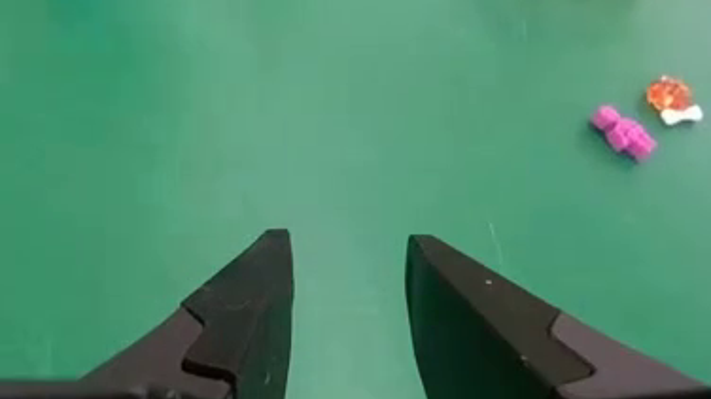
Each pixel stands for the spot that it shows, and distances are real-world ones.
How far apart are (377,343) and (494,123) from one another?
151mm

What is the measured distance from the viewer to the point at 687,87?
393 mm

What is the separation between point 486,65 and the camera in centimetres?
37.0

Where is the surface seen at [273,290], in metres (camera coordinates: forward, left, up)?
(0.082, 0.011, -0.012)

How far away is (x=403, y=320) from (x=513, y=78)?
179mm

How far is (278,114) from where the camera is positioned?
1.029 feet

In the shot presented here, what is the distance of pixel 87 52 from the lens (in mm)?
312

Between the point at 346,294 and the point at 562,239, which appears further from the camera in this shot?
the point at 562,239

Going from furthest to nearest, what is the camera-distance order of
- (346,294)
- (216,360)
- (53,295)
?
(346,294)
(53,295)
(216,360)

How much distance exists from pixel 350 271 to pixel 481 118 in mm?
128

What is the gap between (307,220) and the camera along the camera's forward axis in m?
0.279

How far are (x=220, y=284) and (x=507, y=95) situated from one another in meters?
0.305

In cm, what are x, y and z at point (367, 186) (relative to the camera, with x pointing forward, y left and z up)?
(29.8, -0.5, 0.7)

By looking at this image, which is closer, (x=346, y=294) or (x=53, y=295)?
(x=53, y=295)

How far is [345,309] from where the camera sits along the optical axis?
0.840 feet

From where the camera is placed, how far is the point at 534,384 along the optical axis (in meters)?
0.064

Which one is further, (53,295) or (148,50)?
(148,50)

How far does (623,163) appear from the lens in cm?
34.4

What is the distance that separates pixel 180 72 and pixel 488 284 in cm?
26.9

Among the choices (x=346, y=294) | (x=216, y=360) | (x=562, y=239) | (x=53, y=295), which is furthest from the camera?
(x=562, y=239)

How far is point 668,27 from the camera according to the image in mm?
431

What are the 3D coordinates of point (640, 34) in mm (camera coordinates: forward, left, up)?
(419, -188, 110)

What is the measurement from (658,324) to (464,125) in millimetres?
130
